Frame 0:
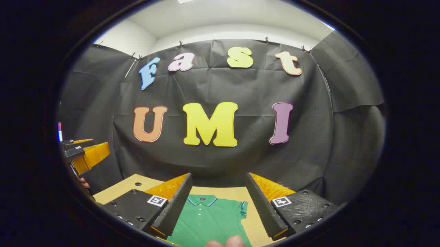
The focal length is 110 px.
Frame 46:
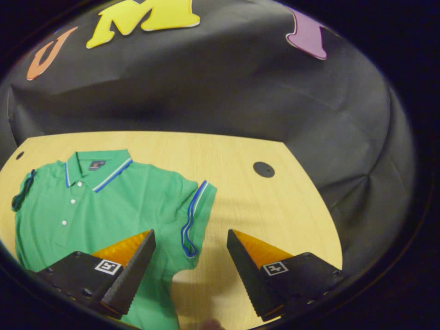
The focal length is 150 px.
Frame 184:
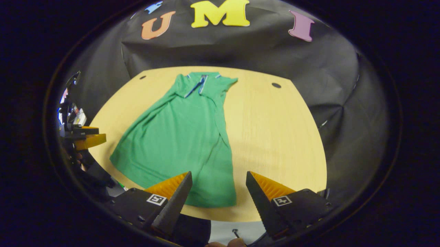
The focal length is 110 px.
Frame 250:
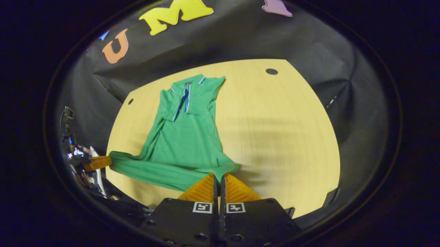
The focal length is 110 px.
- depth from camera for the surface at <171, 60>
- 48.1 centimetres
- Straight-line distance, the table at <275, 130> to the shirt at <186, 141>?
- 24.7 centimetres
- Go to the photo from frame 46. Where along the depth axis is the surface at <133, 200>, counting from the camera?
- 19.2 centimetres
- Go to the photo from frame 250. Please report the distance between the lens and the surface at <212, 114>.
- 32.6 centimetres
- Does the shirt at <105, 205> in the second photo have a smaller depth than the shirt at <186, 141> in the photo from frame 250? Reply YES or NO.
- YES
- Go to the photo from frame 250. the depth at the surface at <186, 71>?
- 52.6 centimetres
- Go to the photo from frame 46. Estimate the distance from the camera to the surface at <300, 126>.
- 43.2 centimetres
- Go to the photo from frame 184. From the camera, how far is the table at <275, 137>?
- 28.5 centimetres
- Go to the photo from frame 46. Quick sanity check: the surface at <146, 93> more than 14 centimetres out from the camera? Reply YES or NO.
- YES
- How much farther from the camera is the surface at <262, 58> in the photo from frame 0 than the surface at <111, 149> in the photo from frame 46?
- 44.2 centimetres
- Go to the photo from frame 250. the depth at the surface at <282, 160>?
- 22.3 centimetres
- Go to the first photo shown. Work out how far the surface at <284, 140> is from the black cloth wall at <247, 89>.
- 47.2 centimetres
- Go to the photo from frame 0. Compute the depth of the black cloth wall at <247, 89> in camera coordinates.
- 70.4 centimetres
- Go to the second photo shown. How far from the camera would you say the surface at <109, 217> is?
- 15.3 centimetres
